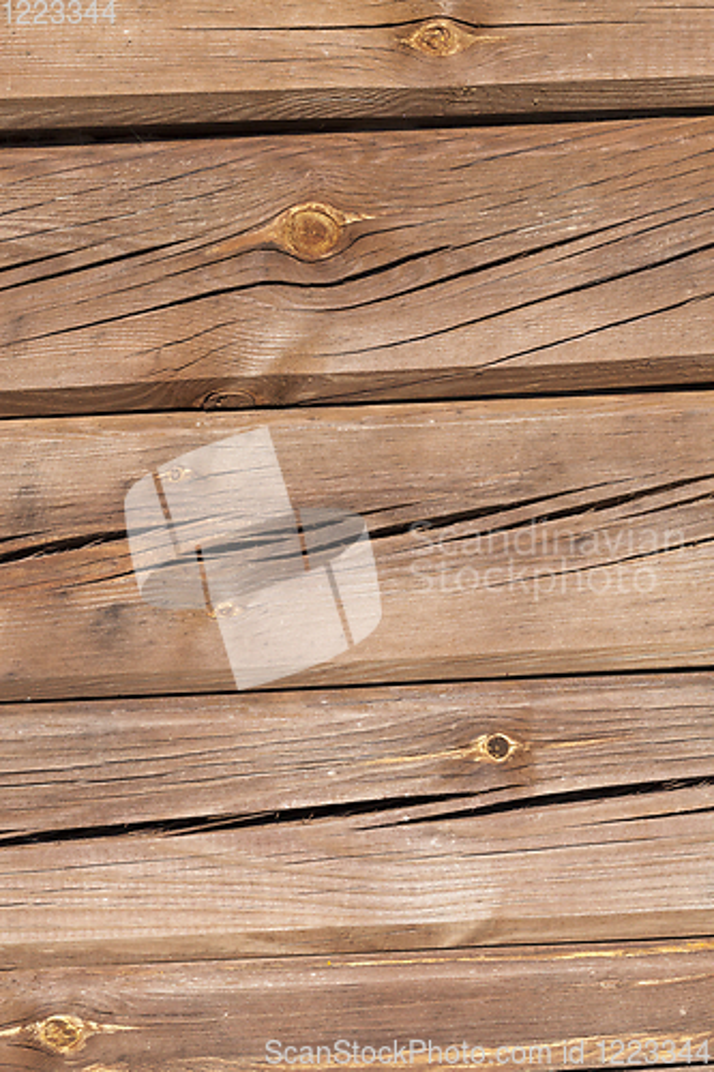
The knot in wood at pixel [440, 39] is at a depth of 19.6 in.
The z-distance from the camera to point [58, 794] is 20.4 in.
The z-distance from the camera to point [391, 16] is 19.6 in.
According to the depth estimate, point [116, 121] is 19.8 in from the camera.
